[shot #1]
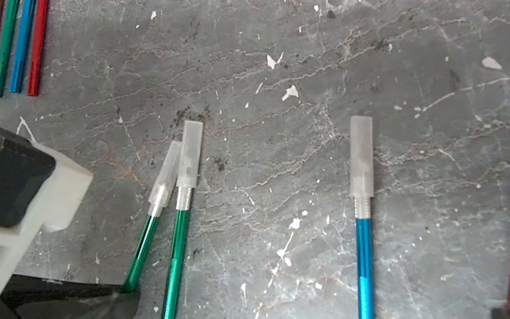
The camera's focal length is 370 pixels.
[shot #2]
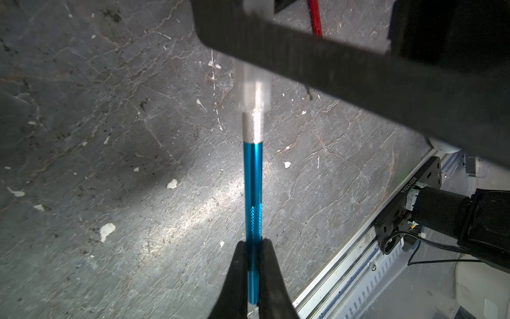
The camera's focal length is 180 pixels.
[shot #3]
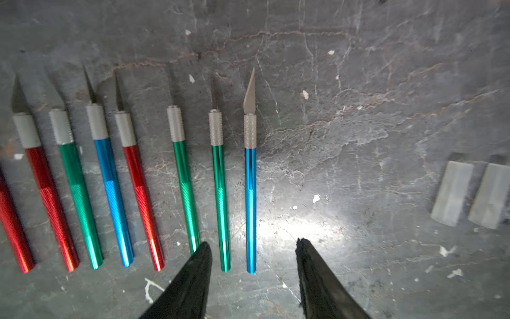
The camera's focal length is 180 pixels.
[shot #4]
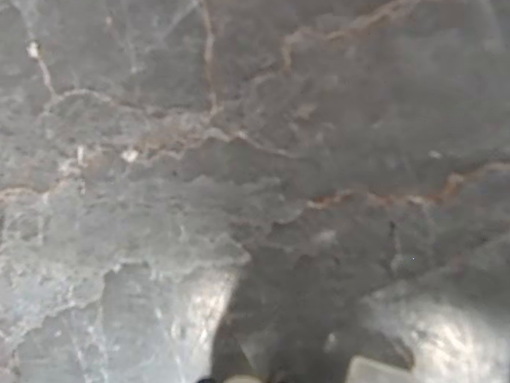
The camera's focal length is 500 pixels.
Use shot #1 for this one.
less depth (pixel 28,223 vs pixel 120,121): Pixel 28,223
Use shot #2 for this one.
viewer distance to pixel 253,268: 8.1 cm
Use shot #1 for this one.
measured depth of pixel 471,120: 16.9 cm
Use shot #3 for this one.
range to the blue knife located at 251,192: 12.4 cm
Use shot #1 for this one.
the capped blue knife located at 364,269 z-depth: 18.6 cm
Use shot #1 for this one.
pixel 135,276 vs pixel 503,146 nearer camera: Pixel 503,146
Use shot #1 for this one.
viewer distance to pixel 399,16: 18.9 cm
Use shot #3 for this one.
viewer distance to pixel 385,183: 12.6 cm
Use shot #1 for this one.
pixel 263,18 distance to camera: 23.3 cm
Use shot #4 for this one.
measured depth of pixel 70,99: 8.4 cm
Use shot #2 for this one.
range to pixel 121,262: 13.5 cm
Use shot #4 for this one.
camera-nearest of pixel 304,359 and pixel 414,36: Pixel 414,36
